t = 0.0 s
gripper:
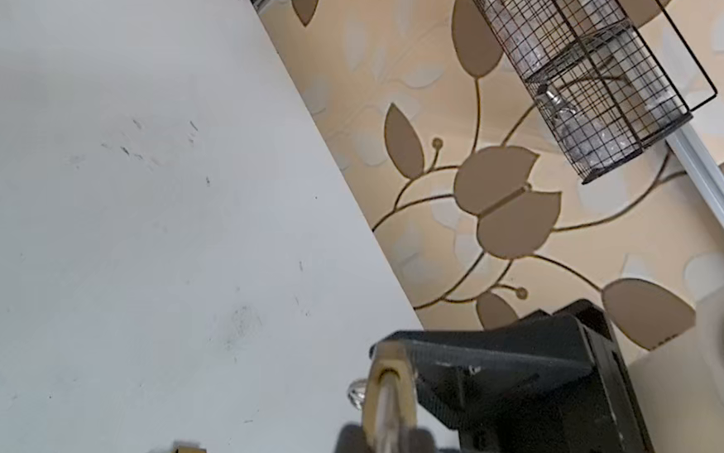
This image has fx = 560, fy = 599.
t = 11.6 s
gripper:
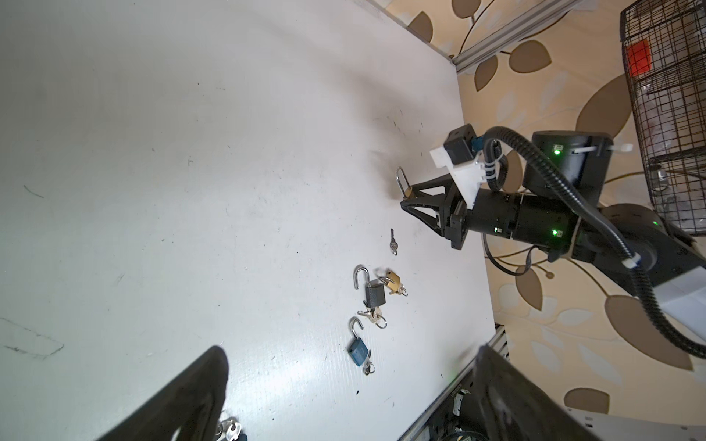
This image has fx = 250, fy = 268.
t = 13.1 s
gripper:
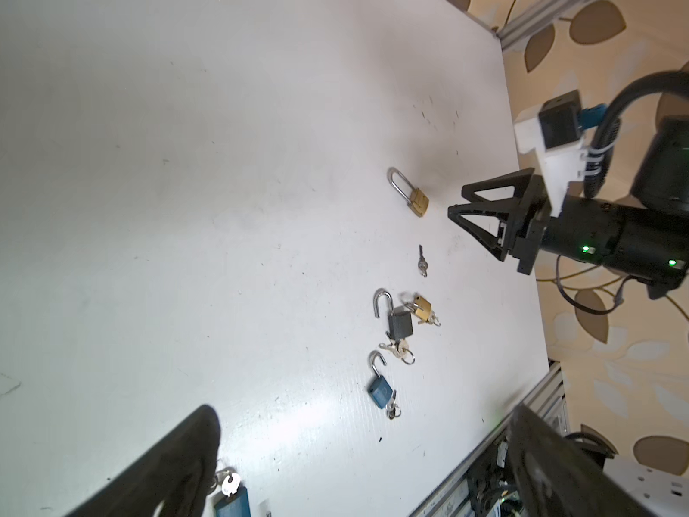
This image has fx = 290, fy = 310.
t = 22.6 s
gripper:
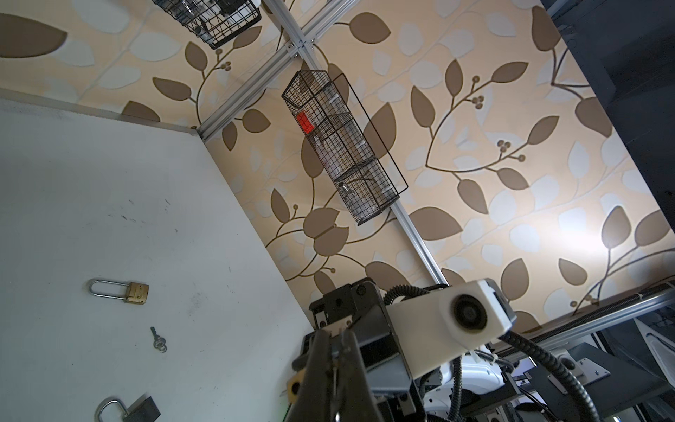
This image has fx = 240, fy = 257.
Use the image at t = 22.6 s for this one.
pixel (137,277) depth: 15.6 inches
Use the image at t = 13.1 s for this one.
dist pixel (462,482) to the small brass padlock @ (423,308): 9.7 inches
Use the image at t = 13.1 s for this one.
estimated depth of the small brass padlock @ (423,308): 14.9 inches
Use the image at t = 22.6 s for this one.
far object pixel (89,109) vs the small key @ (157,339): pixel (89,109)
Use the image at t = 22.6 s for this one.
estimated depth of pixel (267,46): 25.3 inches
